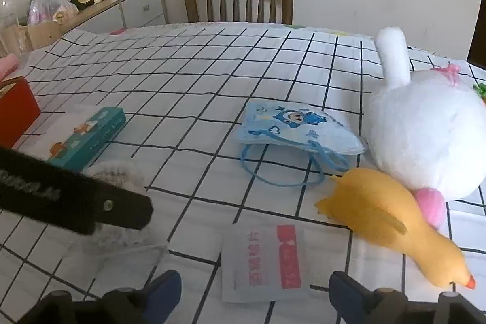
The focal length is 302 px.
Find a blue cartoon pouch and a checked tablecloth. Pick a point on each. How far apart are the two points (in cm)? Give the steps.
Blue cartoon pouch: pixel (296, 128), depth ≈ 24.8 cm
Checked tablecloth: pixel (182, 63), depth ≈ 37.2 cm
Offset across the image ≈ 18.8 cm
Depth offset = 37.2 − 24.8 = 12.4 cm
Distance = √(offset across the image² + depth offset²) = √(18.8² + 12.4²) = 22.5 cm
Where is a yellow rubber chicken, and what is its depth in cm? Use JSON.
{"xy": [392, 221], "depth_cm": 16.0}
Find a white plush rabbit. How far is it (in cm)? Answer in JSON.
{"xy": [429, 131], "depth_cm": 16.2}
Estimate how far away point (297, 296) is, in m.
0.160
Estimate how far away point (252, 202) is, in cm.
21.0
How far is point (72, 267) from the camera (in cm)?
17.9
